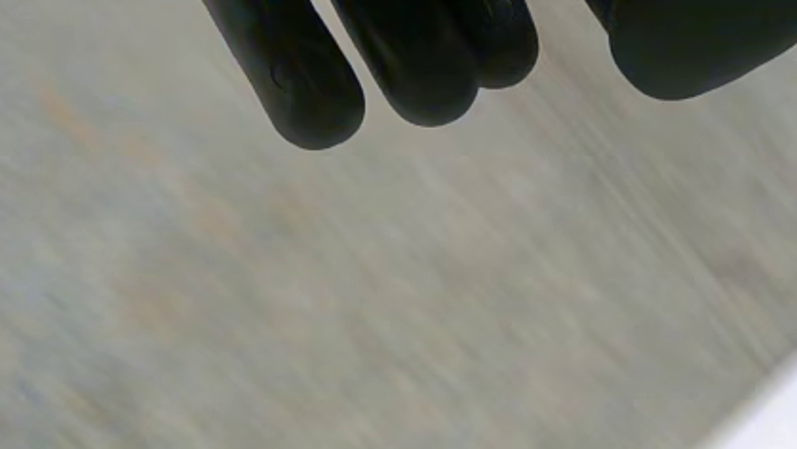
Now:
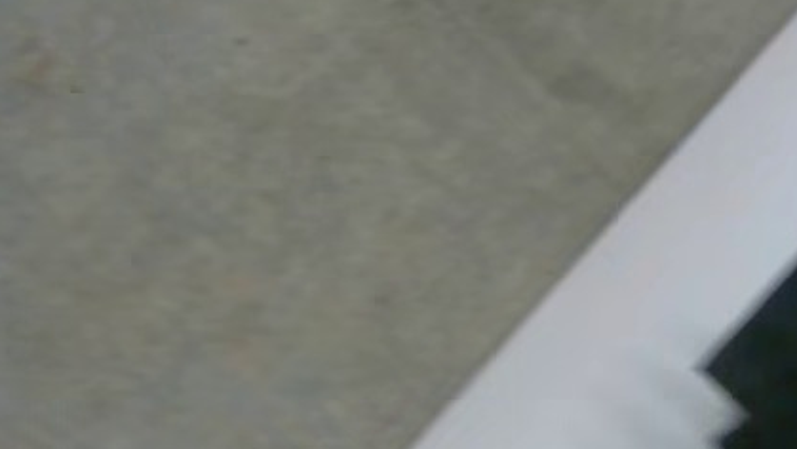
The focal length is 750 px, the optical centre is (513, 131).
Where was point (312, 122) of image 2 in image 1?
[506, 282]
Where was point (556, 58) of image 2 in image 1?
[718, 243]
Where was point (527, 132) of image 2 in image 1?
[688, 307]
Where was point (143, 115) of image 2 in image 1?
[369, 262]
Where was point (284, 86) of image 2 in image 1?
[486, 248]
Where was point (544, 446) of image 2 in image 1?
out of view
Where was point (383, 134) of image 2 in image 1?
[563, 297]
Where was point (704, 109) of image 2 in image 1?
out of view
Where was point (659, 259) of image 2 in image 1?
out of view
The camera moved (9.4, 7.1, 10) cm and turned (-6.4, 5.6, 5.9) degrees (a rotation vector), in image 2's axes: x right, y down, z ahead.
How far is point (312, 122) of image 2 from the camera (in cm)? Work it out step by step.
Same point in image 1: (506, 282)
Lens distortion: small
Corrected for the turn = (506, 282) rotated by (6.4, -5.6, -5.9) degrees = (444, 201)
Parallax in x = 444 − 312 = 132 px
Pixels from centre = 444 − 513 = -69 px
Depth = (focal length × move right − pixels from centre × move ahead) / parallax = (750 × 9.4 − (-69) × 10) / 132 = (7050 − (-690)) / 132 = 7740 / 132 = 58.6 cm
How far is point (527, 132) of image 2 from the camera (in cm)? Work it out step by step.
Same point in image 1: (688, 307)
Lens distortion: small
Corrected for the turn = (688, 307) rotated by (6.4, -5.6, -5.9) degrees = (622, 204)
Parallax in x = 622 − 527 = 95 px
Pixels from centre = 622 − 513 = 109 px
Depth = (focal length × move right − pixels from centre × move ahead) / parallax = (750 × 9.4 − 109 × 10) / 95 = (7050 − 1090) / 95 = 5960 / 95 = 62.7 cm
